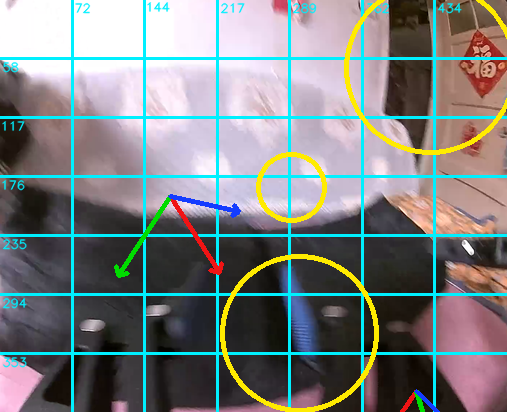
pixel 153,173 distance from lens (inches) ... 20
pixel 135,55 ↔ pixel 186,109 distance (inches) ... 11
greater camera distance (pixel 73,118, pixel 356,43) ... pixel 356,43
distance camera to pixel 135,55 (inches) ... 19
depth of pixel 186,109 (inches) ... 21
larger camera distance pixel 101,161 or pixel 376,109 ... pixel 376,109
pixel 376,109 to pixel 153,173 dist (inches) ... 33
